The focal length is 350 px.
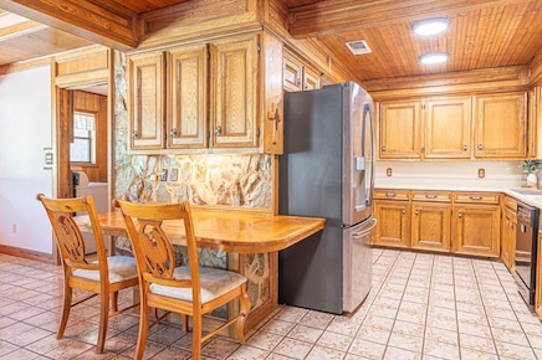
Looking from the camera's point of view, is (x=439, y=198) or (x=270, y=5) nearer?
(x=270, y=5)

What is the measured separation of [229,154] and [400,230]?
124 inches

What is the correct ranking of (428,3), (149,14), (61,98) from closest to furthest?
(428,3) → (149,14) → (61,98)

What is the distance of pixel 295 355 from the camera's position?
2.31 metres

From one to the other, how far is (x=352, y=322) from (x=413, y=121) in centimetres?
352

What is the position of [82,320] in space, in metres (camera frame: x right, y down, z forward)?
(-1.49, 1.12, 2.83)

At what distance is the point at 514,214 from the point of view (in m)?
3.68

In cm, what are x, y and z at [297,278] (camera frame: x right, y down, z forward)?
(23, 85, 304)

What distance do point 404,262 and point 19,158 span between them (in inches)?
206

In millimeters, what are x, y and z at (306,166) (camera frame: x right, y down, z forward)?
(305, -114, 2986)

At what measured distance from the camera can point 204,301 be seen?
2.07 metres

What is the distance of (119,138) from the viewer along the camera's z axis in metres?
3.56

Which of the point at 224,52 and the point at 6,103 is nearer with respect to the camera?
the point at 224,52

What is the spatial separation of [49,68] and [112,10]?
1.96 meters

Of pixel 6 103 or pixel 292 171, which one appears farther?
pixel 6 103

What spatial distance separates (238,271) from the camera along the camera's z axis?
2.63 m

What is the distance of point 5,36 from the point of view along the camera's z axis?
12.2 feet

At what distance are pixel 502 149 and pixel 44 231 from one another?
615 cm

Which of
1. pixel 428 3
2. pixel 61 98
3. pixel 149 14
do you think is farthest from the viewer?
pixel 61 98

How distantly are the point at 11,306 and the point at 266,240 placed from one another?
2619mm

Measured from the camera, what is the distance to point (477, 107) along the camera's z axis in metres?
4.84

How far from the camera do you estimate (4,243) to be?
4888 millimetres

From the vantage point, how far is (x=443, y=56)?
162 inches
